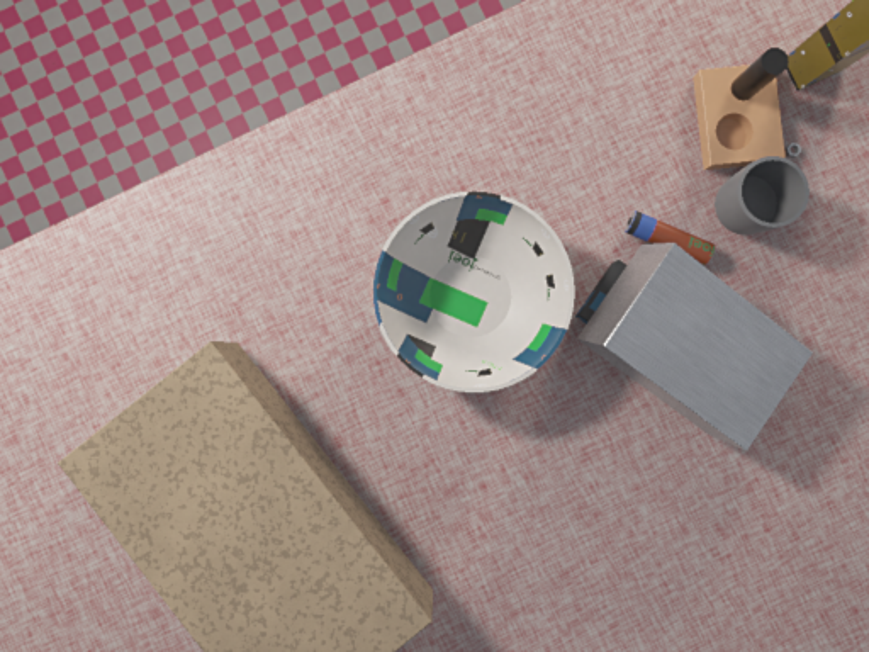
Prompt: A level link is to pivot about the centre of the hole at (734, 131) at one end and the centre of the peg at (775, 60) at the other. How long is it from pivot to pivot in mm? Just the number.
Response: 34

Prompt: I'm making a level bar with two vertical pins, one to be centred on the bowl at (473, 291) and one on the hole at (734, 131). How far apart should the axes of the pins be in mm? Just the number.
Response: 235

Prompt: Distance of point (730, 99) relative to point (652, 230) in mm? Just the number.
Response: 117

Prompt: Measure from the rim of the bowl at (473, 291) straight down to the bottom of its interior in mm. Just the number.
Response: 47

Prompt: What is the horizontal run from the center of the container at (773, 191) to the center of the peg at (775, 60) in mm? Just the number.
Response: 86

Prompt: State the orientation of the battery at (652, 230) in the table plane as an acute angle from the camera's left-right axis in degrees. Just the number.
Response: 23

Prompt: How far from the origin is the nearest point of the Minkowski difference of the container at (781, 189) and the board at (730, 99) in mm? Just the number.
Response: 6

